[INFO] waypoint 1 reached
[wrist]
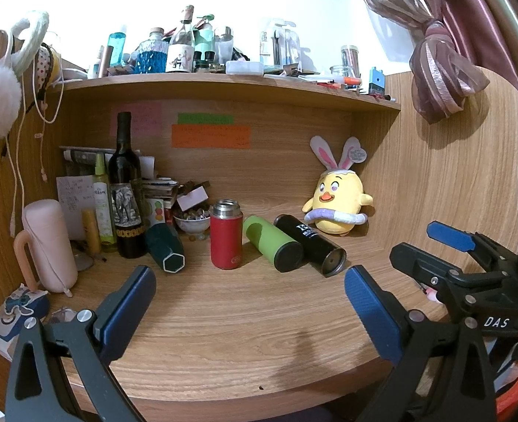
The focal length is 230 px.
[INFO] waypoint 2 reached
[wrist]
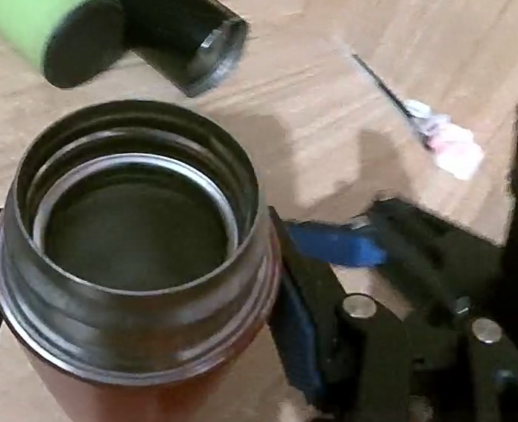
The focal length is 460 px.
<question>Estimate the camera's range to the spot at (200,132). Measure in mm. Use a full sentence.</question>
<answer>The range from the camera to the spot at (200,132) is 103 millimeters.</answer>
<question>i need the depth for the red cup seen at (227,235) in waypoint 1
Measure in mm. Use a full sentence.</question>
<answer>The distance between the lens and the red cup seen at (227,235) in waypoint 1 is 408 millimeters.</answer>
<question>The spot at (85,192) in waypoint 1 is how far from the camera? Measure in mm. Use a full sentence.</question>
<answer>Measured from the camera, the spot at (85,192) in waypoint 1 is 381 millimeters away.</answer>
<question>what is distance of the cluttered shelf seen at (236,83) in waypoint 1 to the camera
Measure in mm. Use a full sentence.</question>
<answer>The cluttered shelf seen at (236,83) in waypoint 1 is at a depth of 354 millimeters.</answer>
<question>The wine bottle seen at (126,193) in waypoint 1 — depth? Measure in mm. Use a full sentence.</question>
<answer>The depth of the wine bottle seen at (126,193) in waypoint 1 is 377 millimeters.</answer>
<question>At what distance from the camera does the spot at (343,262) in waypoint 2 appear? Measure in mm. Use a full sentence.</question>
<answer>The distance between the lens and the spot at (343,262) in waypoint 2 is 206 millimeters.</answer>
